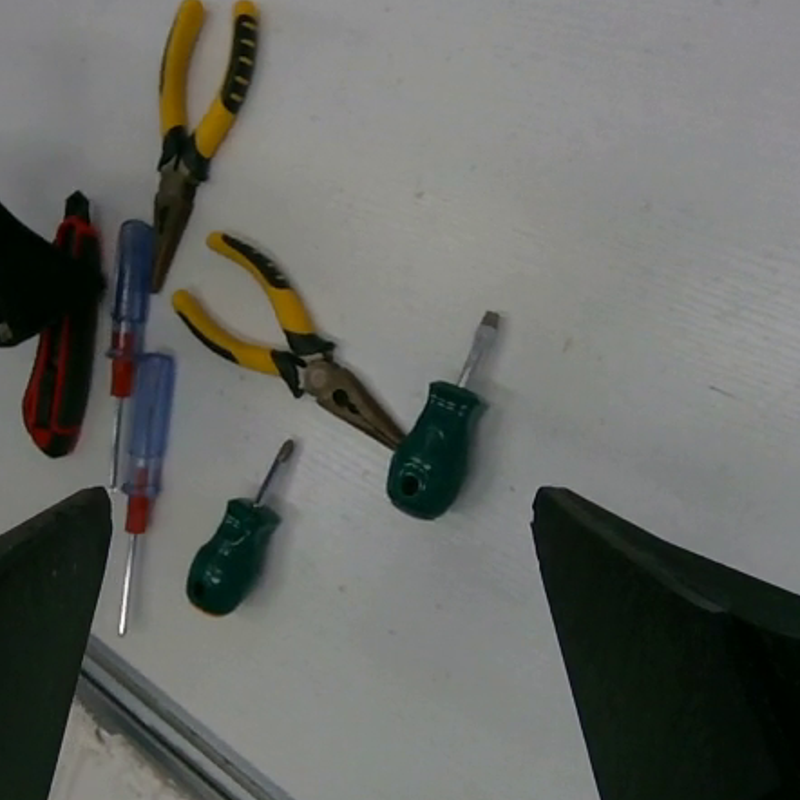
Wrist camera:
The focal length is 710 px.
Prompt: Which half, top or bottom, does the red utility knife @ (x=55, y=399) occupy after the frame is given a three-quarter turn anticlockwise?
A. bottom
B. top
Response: B

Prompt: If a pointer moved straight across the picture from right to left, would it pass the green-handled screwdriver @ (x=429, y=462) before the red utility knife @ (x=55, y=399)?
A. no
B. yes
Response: B

